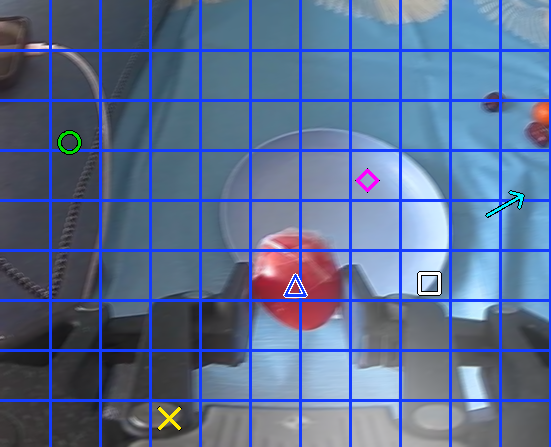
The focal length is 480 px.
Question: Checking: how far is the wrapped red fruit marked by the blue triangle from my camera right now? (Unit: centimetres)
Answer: 14 centimetres

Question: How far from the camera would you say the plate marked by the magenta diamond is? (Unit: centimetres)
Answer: 45 centimetres

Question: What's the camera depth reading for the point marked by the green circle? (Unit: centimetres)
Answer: 35 centimetres

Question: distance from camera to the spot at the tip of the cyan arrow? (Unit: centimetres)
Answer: 45 centimetres

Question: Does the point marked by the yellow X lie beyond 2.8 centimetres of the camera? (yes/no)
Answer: Yes

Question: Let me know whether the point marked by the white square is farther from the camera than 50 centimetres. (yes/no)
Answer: No

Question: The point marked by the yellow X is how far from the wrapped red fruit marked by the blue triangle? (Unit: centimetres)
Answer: 8 centimetres

